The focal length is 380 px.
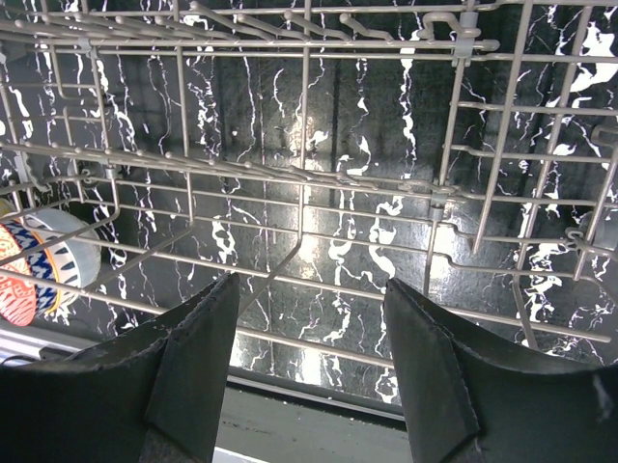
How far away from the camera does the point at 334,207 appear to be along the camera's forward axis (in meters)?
0.352

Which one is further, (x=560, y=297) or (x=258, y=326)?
(x=258, y=326)

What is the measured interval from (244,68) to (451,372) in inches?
12.63

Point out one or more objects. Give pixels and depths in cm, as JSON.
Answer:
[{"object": "blue-and-white bowl", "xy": [58, 261], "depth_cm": 38.9}]

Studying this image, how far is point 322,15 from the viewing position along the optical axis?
0.296 m

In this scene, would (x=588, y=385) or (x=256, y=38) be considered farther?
(x=256, y=38)

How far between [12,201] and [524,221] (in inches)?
23.07

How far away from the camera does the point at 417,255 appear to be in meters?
0.347

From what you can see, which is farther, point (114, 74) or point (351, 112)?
point (114, 74)

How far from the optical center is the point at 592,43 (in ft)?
0.825

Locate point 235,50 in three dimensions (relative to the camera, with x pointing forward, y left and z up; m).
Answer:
(0.328, 0.068, 0.162)

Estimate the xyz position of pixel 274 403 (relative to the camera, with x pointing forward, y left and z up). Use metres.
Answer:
(0.476, 0.048, -0.213)

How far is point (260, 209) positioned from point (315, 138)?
0.306 feet

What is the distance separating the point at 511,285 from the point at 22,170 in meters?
0.449

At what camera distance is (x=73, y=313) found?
542 mm

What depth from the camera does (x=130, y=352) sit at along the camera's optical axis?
75 mm

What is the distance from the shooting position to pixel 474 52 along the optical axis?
27.3 cm

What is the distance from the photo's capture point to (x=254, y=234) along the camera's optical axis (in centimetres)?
39.4
